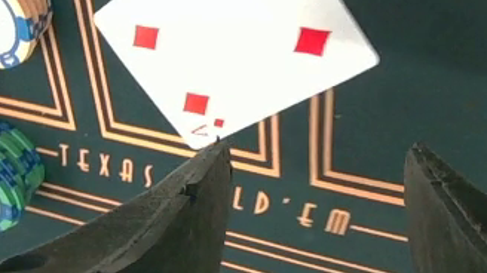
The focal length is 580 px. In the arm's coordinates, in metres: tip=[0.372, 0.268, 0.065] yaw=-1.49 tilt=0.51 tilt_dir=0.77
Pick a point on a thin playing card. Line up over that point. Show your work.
Thin playing card: at (236, 30)
Spot straight below the gripper: (364, 79)
Gap right in the picture ≈ -0.043 m
Gap up in the picture ≈ 0.012 m
Picture right, in the arm's axes = (cos(yaw), sin(yaw)) = (cos(-1.49), sin(-1.49)) = (0.081, -0.997)
Picture up, in the arm's axes = (-sin(yaw), cos(yaw)) = (0.997, 0.081)
Move = gap right * picture right + gap up * picture up = -0.043 * (0.081, -0.997) + 0.012 * (0.997, 0.081) = (0.008, 0.044) m
New position = tip + move = (0.372, 0.268) + (0.008, 0.044) = (0.380, 0.312) m
Distance to move = sqrt(0.008^2 + 0.044^2) = 0.045 m
Lined up already (within 0.02 m)? 0.045 >= 0.02, so no
